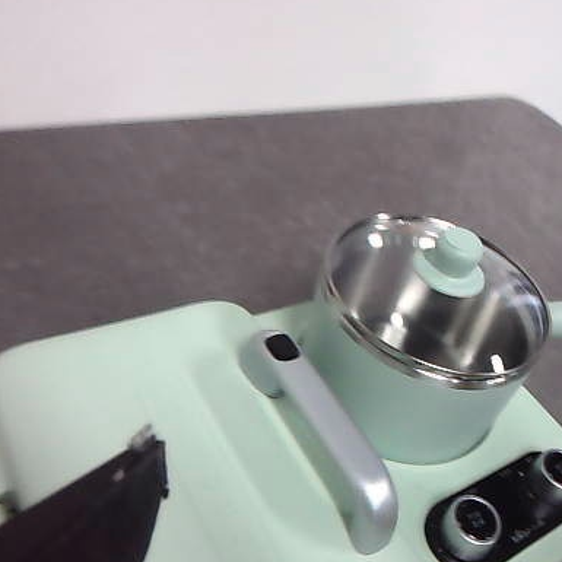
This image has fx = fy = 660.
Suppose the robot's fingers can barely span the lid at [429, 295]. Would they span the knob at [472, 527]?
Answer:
Yes
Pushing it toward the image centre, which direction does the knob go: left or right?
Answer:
Left
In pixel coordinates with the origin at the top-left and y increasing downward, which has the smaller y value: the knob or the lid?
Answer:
The lid
